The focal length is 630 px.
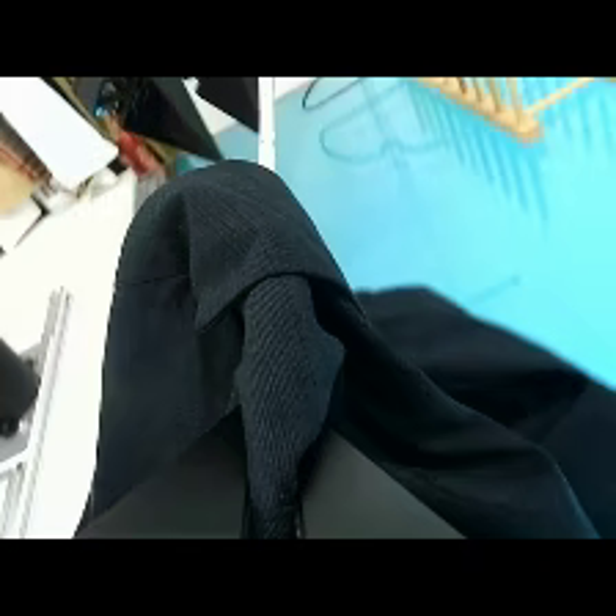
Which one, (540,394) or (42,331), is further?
(42,331)

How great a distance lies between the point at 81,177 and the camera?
106.4 centimetres

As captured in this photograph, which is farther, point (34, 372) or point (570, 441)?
point (34, 372)

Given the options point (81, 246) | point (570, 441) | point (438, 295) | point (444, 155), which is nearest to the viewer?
point (570, 441)

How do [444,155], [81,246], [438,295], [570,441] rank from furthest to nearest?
[81,246], [444,155], [438,295], [570,441]

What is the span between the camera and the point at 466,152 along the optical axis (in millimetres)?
649

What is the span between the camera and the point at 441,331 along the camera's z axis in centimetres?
42.7

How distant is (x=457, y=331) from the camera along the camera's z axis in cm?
41.9

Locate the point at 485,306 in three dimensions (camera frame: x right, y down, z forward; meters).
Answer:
(0.164, -0.026, 0.474)

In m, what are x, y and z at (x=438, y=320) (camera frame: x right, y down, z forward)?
(0.119, -0.015, 0.439)

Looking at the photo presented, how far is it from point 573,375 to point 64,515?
1.316 ft

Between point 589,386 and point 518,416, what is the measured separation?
40mm

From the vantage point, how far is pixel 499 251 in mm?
513

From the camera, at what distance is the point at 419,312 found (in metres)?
0.458

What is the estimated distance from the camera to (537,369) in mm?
356

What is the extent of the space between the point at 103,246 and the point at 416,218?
1.655 feet

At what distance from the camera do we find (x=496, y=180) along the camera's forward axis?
1.928 feet

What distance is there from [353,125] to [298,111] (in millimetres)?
160

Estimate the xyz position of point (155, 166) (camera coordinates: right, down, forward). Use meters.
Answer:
(-0.203, -0.318, 1.142)

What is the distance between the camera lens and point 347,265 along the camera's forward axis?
23.62 inches

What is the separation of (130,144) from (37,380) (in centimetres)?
60.8

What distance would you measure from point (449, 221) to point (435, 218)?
0.054 ft

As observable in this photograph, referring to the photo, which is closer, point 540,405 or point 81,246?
point 540,405
